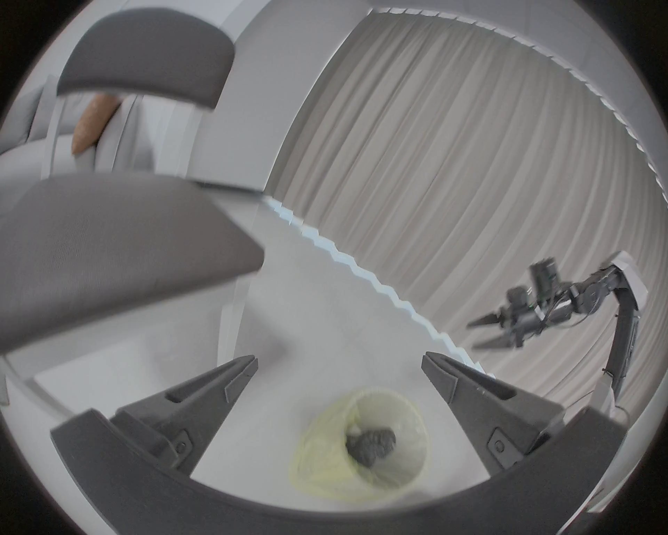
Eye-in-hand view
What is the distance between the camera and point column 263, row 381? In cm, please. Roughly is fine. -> Roughly 47 centimeters.
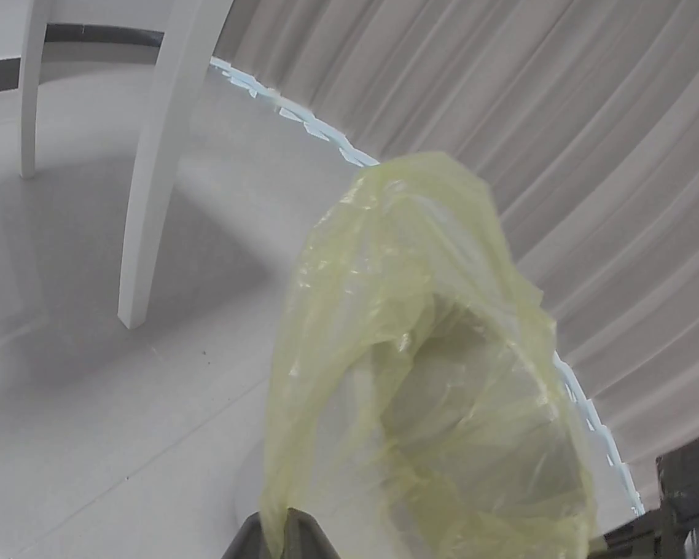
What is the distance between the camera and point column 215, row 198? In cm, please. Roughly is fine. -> Roughly 61 centimeters.
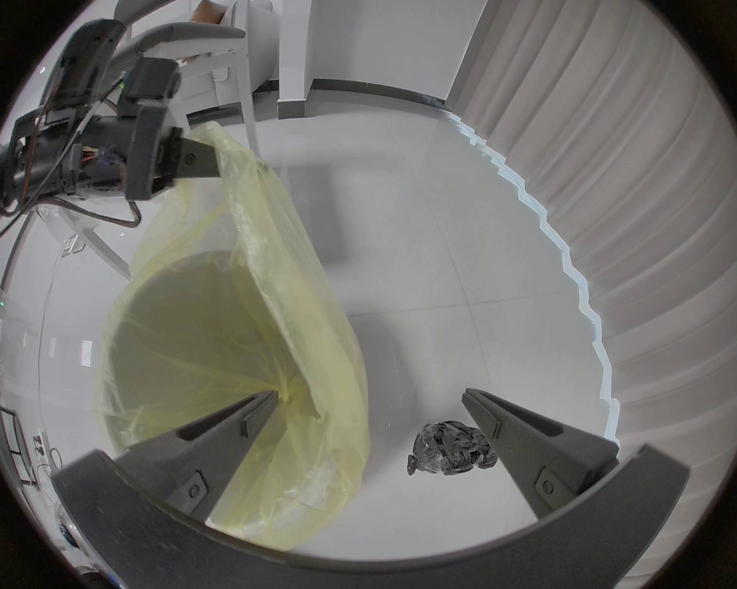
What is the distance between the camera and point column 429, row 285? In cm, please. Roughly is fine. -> Roughly 47 centimeters.
